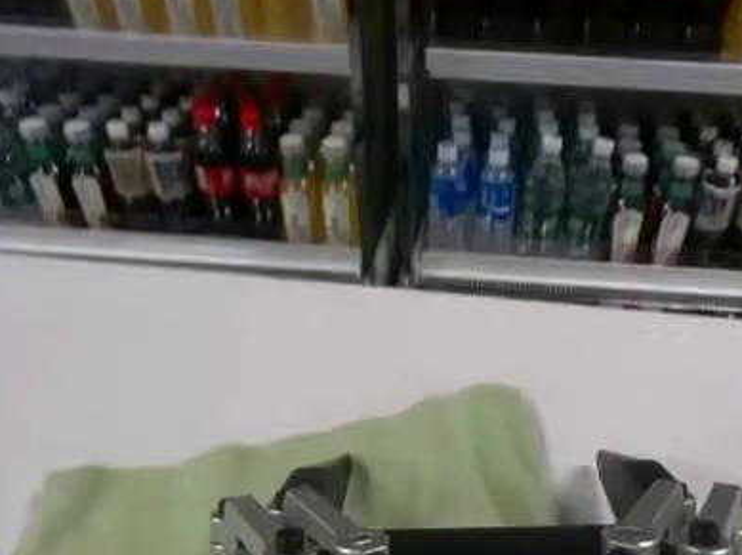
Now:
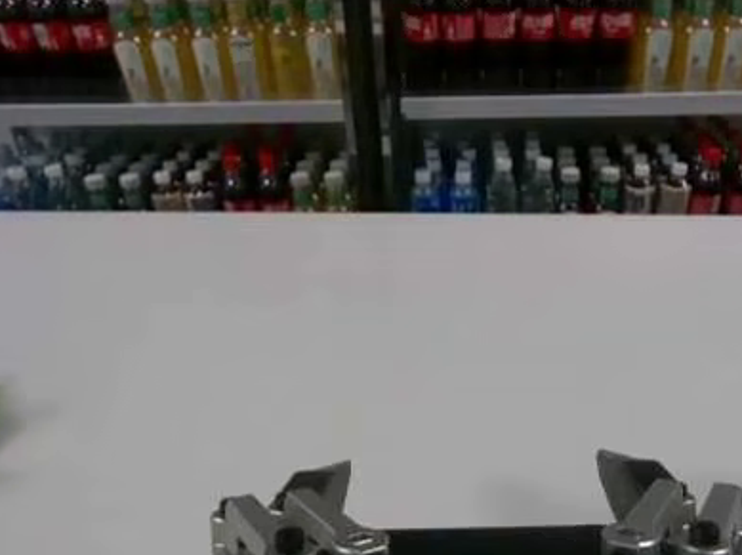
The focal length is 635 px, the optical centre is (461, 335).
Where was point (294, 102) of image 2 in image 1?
[288, 43]
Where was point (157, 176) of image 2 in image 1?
[111, 128]
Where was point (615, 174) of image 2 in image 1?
[692, 167]
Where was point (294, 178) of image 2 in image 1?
[285, 142]
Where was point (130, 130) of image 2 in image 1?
[81, 64]
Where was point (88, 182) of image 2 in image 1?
[25, 128]
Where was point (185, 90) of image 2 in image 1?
[146, 17]
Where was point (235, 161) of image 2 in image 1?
[212, 114]
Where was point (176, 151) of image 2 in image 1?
[140, 94]
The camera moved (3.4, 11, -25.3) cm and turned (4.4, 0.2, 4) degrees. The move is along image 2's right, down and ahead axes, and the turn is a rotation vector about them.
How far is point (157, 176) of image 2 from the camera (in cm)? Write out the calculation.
In image 1: (111, 128)
Lens distortion: small
Corrected for the turn = (111, 128) rotated by (-4.4, -0.2, -4) degrees = (104, 205)
Parallax in x = 104 - 157 = -53 px
Pixels from centre = 104 - 461 = -357 px
Depth = (focal length * move right - pixels from centre * move ahead) / parallax = (635 * 3.4 - (-357) * (-25.3)) / (-53) = (2159 - 9032.1) / (-53) = -6873.1 / (-53) = 129.7 cm
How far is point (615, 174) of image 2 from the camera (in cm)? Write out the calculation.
In image 1: (692, 167)
Lens distortion: small
Corrected for the turn = (692, 167) rotated by (-4.4, -0.2, -4) degrees = (675, 203)
Parallax in x = 675 - 615 = 60 px
Pixels from centre = 675 - 461 = 214 px
Depth = (focal length * move right - pixels from centre * move ahead) / parallax = (635 * 3.4 - 214 * (-25.3)) / 60 = (2159 - (-5414.2)) / 60 = 7573.2 / 60 = 126.2 cm
